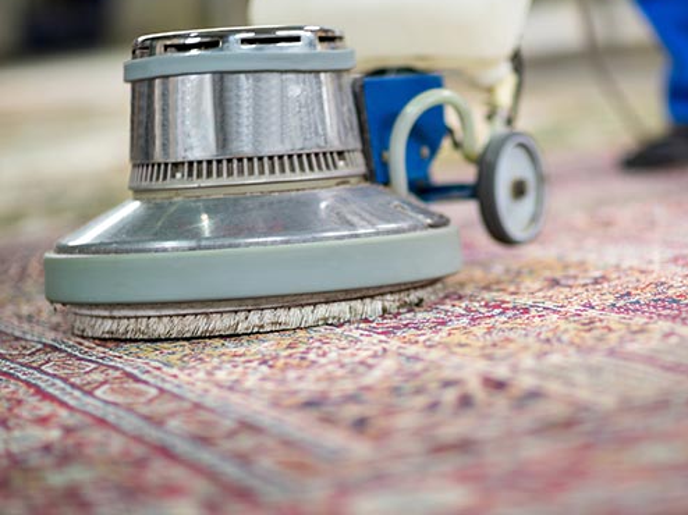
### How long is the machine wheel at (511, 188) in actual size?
Measured along its longest side, the machine wheel at (511, 188) is about 0.13 meters.

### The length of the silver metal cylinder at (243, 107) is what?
From one end to the other, the silver metal cylinder at (243, 107) is roughly 0.24 meters.

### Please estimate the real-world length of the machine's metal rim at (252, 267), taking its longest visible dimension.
From one end to the other, the machine's metal rim at (252, 267) is roughly 0.43 meters.

